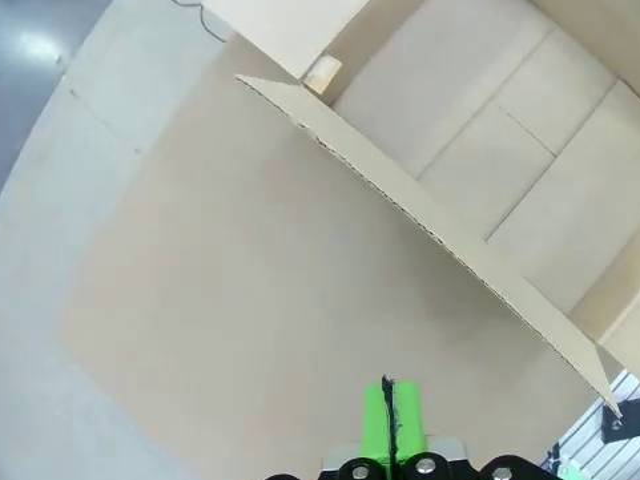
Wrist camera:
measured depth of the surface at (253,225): 54.5 cm.
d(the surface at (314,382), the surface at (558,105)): 41.4 cm.
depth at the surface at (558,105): 46.4 cm.
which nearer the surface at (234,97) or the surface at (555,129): The surface at (555,129).
